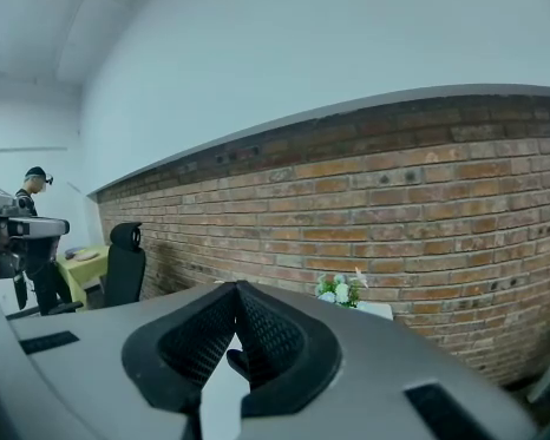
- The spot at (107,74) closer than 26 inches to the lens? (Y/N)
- N
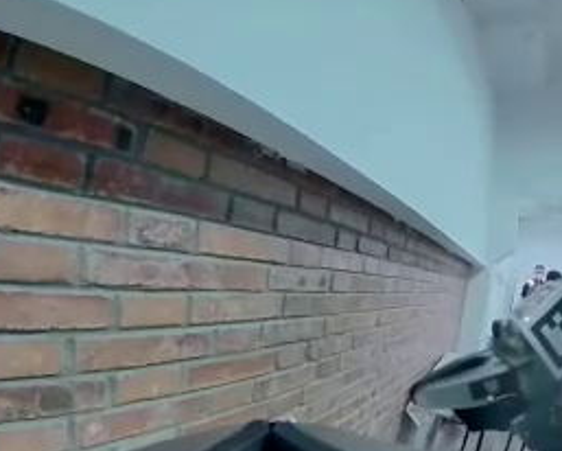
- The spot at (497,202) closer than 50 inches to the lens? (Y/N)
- N
